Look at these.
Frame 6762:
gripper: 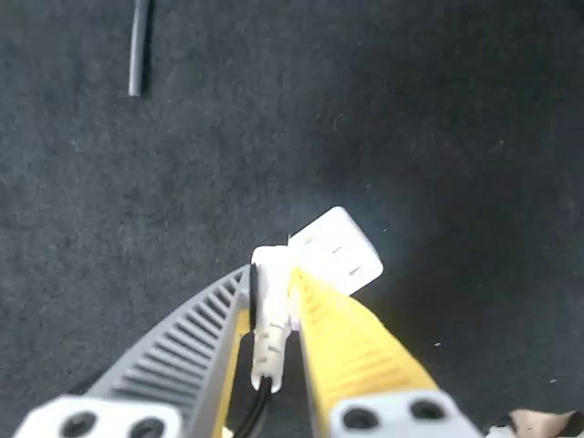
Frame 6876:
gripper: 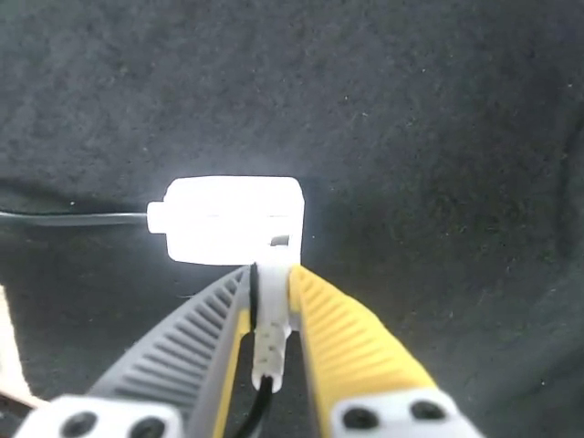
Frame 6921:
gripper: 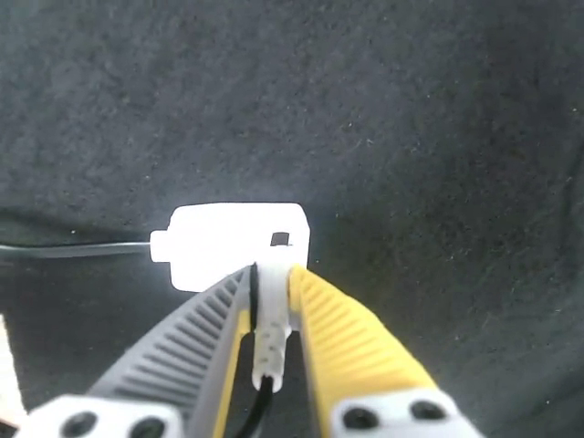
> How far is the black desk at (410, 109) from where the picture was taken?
6.2 inches.
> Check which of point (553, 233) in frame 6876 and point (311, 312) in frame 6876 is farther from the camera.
Point (553, 233) in frame 6876.
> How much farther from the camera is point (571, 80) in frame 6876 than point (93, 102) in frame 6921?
1.2 inches.
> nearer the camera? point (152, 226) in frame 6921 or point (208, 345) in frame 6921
Point (208, 345) in frame 6921.
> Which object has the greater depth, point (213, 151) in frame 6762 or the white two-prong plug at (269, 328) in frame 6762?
Point (213, 151) in frame 6762.
